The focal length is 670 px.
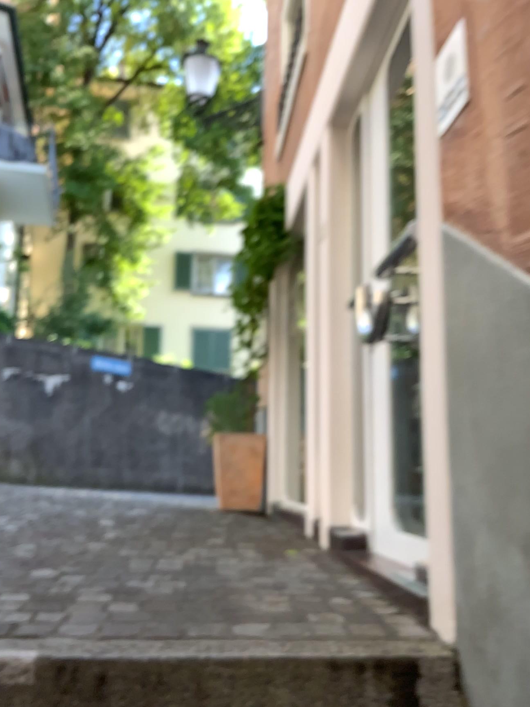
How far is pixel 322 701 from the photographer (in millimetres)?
1410

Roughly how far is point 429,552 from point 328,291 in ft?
5.92

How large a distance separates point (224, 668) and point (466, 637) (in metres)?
0.52

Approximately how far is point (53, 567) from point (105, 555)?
0.96 ft

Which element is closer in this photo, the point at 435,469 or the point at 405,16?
the point at 435,469

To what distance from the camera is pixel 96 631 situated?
1.54m

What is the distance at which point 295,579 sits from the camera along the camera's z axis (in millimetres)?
2134

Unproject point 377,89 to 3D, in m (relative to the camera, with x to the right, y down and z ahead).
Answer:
(0.45, -1.06, 2.72)

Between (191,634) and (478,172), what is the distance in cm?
122

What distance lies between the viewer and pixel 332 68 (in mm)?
3111

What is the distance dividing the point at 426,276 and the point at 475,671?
0.93m

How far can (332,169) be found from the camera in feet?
10.9

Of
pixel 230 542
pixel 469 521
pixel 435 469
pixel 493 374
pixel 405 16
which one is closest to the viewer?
pixel 493 374

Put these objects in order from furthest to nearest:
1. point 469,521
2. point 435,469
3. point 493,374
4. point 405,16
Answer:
point 405,16, point 435,469, point 469,521, point 493,374

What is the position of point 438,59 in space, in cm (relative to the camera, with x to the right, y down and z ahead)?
(45, -76, 174)

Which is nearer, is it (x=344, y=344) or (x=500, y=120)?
(x=500, y=120)

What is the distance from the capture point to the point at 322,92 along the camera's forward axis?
3.36 m

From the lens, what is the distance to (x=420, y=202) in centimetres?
181

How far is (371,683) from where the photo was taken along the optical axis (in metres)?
1.43

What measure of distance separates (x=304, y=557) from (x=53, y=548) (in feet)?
3.26

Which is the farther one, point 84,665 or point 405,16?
point 405,16

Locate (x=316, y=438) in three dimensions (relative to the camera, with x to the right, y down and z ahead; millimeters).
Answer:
(246, 407, 3189)

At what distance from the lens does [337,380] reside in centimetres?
308
